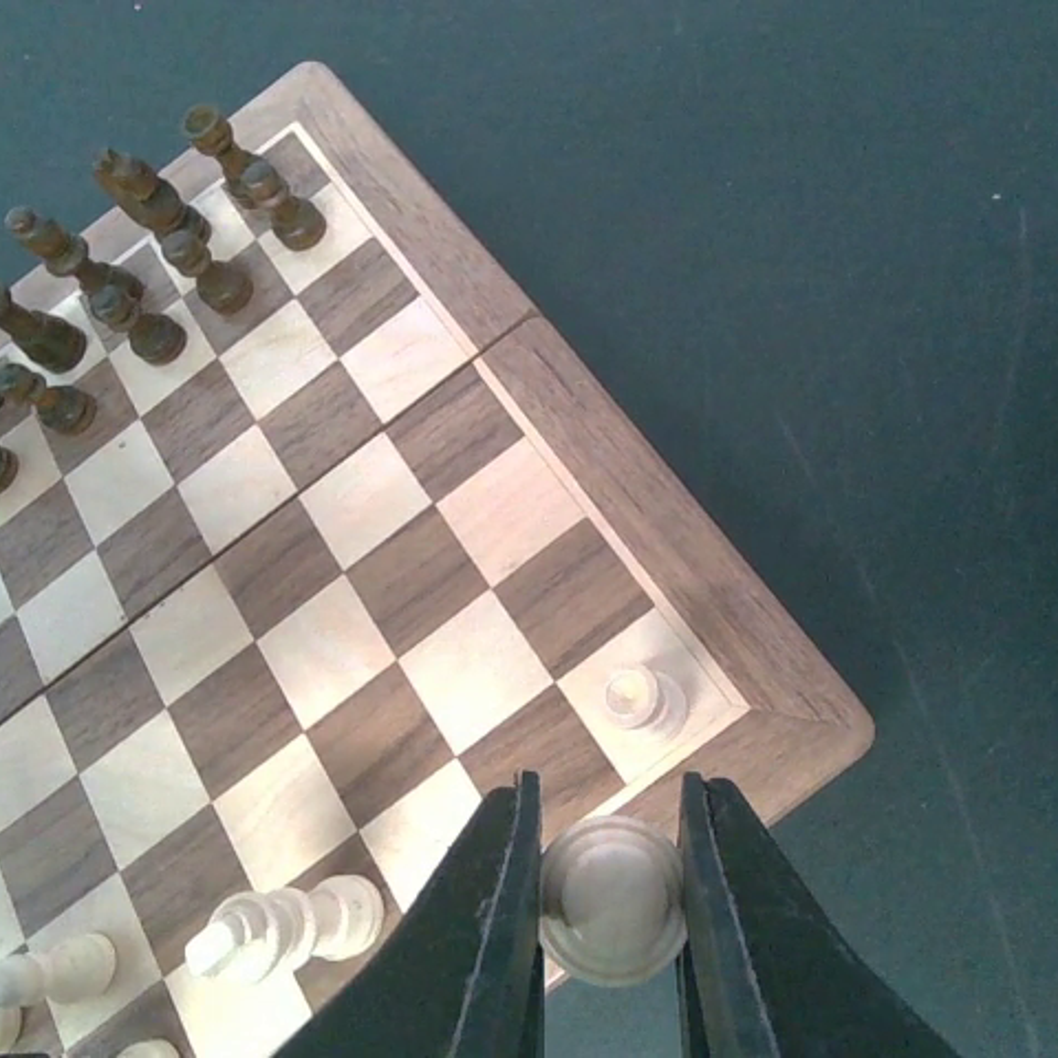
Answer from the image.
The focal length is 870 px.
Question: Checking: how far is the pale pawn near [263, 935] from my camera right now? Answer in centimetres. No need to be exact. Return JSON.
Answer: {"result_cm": 16}

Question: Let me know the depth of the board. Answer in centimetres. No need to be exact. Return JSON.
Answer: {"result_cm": 23}

